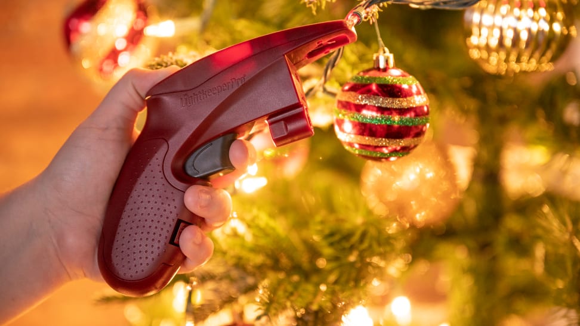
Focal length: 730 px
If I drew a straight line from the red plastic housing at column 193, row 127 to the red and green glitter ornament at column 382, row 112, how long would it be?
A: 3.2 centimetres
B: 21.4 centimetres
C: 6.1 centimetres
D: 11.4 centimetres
D

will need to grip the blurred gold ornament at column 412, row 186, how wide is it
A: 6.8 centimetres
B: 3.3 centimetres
A

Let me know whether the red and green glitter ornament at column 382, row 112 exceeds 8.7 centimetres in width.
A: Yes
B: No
B

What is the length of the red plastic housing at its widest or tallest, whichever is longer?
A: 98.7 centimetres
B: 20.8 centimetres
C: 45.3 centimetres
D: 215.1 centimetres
B

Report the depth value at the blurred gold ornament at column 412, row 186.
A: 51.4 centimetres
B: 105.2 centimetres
A

